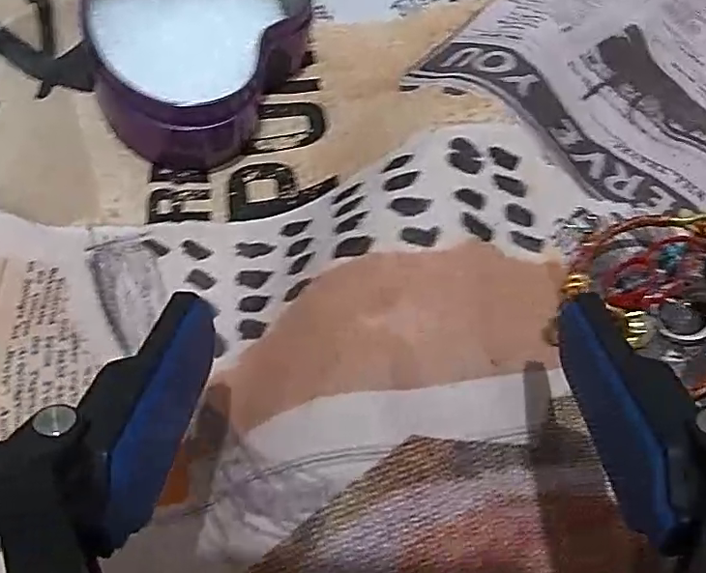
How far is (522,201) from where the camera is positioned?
176 millimetres

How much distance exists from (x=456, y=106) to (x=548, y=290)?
0.074 meters

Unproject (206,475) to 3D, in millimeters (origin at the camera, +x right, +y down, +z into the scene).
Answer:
(-37, 49, 143)

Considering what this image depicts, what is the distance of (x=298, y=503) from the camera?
0.120m

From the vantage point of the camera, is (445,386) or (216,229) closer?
(445,386)

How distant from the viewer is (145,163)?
21.1cm

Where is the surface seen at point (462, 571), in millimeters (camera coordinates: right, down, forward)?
(21, 59, 110)

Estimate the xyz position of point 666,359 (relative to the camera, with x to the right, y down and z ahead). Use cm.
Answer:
(8.5, 2.4, 14.7)

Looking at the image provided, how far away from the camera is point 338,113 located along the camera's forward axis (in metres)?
0.230

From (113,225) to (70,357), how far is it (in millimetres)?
55

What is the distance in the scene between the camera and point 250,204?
20.7 cm

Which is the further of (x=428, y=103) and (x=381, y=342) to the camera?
(x=428, y=103)

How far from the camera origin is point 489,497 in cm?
12.1

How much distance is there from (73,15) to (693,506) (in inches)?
10.97

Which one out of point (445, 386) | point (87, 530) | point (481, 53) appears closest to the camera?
point (87, 530)

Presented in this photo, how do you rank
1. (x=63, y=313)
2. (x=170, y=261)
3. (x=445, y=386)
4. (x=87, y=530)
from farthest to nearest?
1. (x=170, y=261)
2. (x=63, y=313)
3. (x=445, y=386)
4. (x=87, y=530)

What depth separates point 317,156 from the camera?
217 mm

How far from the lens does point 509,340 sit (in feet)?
0.489

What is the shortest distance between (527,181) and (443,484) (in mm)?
102

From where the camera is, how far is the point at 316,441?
0.424 ft

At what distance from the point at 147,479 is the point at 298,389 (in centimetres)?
5.8

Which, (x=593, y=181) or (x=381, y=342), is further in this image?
(x=593, y=181)

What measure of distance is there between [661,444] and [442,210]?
105 millimetres
